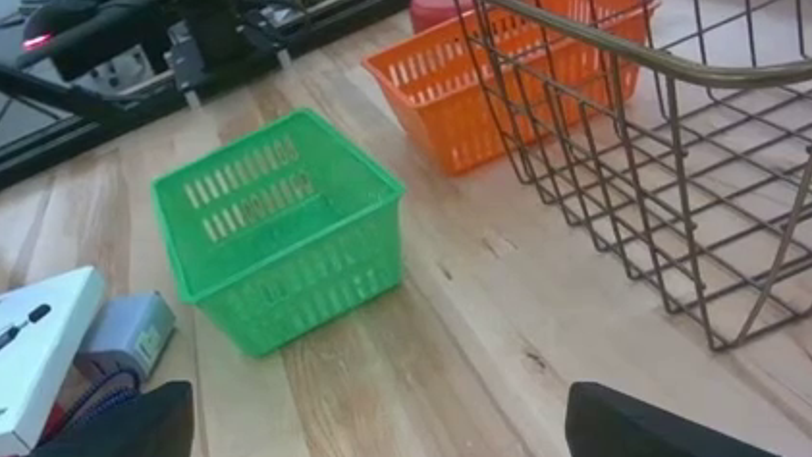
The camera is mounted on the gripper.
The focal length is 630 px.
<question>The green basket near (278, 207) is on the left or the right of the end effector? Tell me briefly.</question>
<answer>Measured against the claw, the green basket lies left.</answer>
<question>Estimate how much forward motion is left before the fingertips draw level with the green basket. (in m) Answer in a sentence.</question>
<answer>Ignoring sideways offset, the green basket is ahead of the fingertips along the gripper's axis by 0.316 meters.</answer>
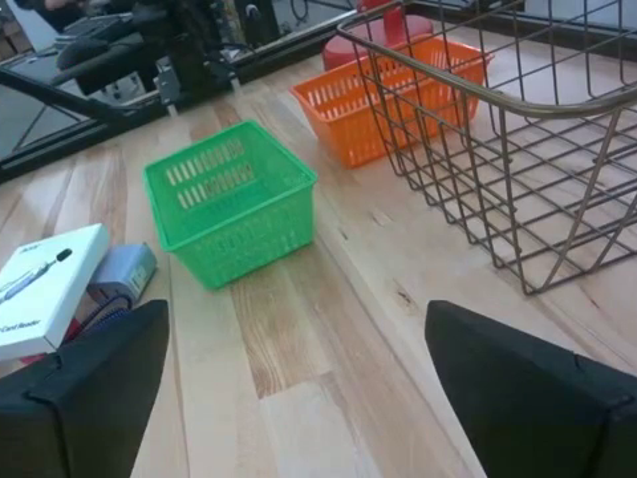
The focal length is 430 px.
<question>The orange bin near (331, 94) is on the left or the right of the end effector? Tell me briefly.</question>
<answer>Measured against the claw, the orange bin lies right.</answer>
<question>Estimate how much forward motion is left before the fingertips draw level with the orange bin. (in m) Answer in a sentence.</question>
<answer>Ignoring sideways offset, the orange bin is ahead of the fingertips along the gripper's axis by 0.372 meters.</answer>
